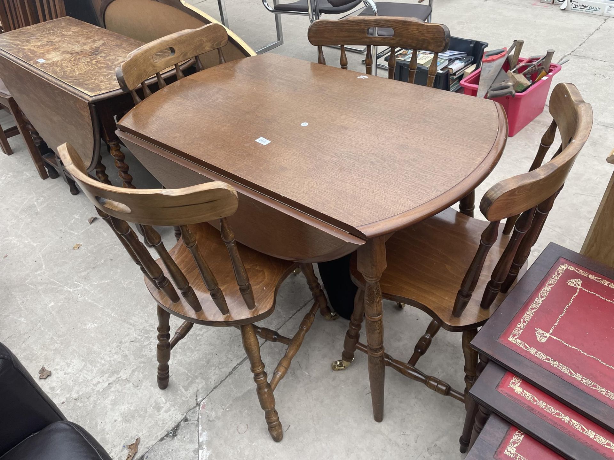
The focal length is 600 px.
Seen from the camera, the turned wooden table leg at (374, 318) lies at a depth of 1.66 m.
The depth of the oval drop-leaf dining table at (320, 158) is 1.63 m.
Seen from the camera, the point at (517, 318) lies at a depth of 1.50 m.
